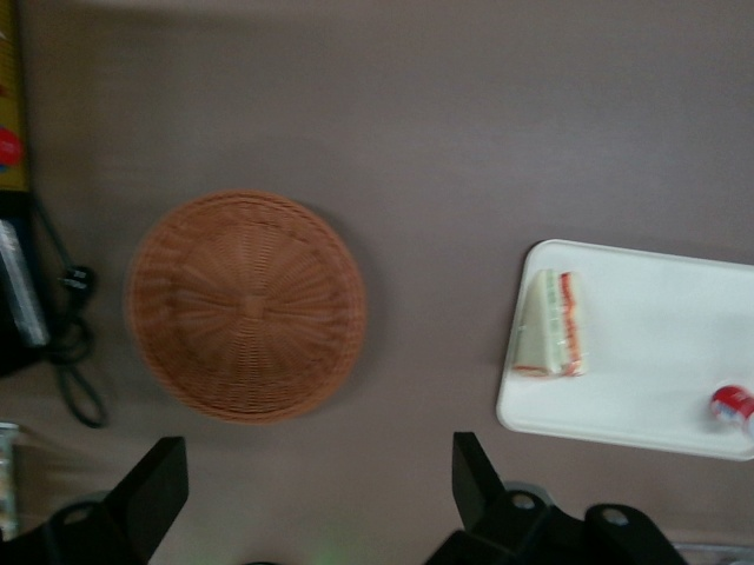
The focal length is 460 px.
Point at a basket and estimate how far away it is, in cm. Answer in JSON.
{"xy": [247, 305], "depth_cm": 60.0}
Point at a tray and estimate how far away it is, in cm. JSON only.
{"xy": [668, 332], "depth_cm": 60.6}
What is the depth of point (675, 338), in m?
0.607
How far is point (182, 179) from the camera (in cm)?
58.7
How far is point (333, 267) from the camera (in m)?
0.569
